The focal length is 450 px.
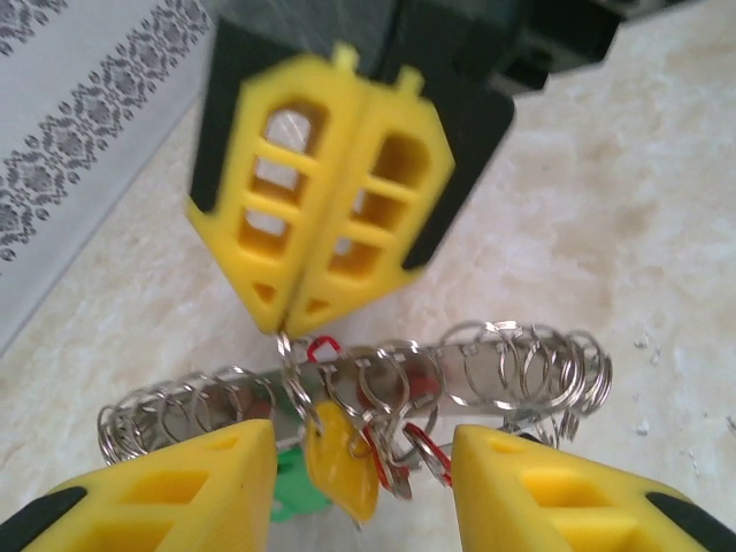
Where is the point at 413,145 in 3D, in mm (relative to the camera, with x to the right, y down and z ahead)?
(10, -24, 82)

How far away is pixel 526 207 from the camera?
0.323 metres

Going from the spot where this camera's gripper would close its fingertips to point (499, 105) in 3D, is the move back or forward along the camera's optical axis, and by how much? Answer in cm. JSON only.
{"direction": "back", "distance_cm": 1.8}

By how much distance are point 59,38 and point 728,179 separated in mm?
676

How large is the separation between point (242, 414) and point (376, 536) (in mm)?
157

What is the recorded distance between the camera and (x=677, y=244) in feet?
0.871

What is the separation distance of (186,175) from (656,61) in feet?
1.576

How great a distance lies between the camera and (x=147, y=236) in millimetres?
490

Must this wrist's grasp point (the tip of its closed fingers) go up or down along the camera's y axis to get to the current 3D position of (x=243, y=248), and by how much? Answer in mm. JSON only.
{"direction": "up", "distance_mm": 40}

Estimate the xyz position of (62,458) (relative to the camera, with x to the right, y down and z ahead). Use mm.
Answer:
(-232, 139, 349)

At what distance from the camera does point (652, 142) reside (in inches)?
12.37

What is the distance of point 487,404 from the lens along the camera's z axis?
117mm

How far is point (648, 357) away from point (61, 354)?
1.563ft

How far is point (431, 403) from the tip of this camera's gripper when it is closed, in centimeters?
2.9

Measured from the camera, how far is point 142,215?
52.0cm

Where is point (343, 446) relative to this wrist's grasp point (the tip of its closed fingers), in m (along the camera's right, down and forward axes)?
(-0.005, 0.007, 0.019)

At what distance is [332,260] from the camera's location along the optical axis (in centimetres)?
9.9

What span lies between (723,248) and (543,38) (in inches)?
9.29

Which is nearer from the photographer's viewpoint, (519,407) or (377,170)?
(377,170)

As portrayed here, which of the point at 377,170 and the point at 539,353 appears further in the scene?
the point at 539,353

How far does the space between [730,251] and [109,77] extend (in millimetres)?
678

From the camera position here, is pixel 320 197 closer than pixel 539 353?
Yes

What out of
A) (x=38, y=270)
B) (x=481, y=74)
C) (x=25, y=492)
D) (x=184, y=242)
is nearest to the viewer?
(x=481, y=74)

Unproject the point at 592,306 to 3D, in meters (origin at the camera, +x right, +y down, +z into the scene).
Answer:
(0.136, 0.016, 0.263)

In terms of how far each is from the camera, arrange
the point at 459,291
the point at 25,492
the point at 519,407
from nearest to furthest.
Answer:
1. the point at 519,407
2. the point at 459,291
3. the point at 25,492

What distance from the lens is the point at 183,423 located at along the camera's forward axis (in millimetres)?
123

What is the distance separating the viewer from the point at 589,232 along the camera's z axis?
0.292 m
